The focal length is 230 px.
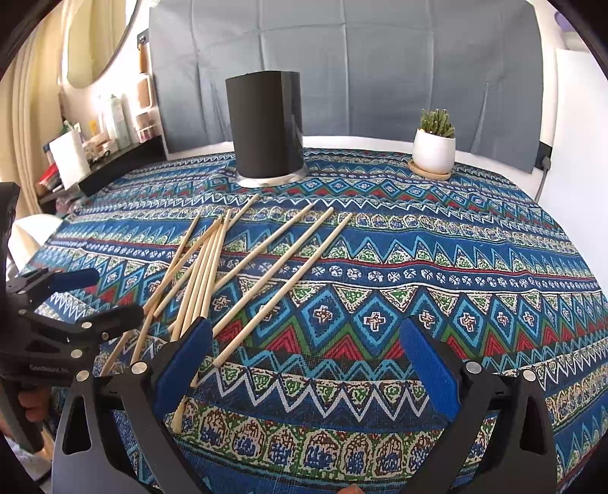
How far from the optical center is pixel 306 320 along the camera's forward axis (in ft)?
0.486

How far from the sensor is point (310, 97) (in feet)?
1.570

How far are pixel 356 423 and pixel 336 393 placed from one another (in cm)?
2.1

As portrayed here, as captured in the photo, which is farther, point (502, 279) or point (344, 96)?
point (344, 96)

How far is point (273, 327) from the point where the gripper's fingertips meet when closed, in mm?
29

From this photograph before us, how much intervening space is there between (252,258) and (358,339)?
0.364ft

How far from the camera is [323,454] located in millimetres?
81

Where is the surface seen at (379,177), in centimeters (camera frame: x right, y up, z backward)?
(11.1, 11.0, -32.1)

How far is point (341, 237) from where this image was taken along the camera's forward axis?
217 mm

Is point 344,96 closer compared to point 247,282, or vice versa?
point 247,282

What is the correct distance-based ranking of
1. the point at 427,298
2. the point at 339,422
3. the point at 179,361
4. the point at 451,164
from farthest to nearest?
the point at 451,164 > the point at 427,298 > the point at 339,422 > the point at 179,361

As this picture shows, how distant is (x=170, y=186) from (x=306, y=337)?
1.249 ft

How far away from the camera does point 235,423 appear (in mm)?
95

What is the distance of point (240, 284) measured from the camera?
0.177 m

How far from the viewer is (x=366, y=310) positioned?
6.05 inches

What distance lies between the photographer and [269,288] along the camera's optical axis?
0.173m

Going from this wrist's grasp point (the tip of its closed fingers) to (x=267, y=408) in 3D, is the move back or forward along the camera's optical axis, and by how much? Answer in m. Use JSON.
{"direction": "back", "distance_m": 0.026}

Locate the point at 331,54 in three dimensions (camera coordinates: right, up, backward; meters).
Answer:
(0.064, 0.458, -0.394)

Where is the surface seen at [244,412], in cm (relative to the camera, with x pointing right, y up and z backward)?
(-3.1, -8.4, -10.1)

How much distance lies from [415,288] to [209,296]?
0.154m

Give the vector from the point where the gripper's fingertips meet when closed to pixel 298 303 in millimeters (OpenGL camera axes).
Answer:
(-4, 1, -31)

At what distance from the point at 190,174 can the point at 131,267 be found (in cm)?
27.3

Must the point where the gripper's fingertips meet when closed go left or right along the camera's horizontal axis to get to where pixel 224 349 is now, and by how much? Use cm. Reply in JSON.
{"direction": "left", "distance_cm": 5.0}

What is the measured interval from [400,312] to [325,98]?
0.525 m

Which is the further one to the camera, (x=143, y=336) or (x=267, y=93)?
(x=267, y=93)

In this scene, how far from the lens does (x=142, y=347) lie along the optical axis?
12.9 cm

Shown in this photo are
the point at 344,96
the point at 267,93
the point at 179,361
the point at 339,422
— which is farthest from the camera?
the point at 344,96
